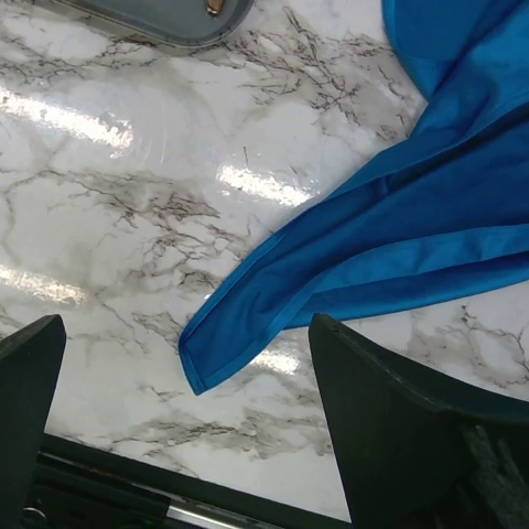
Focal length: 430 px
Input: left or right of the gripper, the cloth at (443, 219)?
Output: right
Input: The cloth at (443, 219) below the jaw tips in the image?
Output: no
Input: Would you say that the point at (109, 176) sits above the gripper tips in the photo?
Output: yes
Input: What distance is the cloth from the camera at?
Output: 31.5 cm
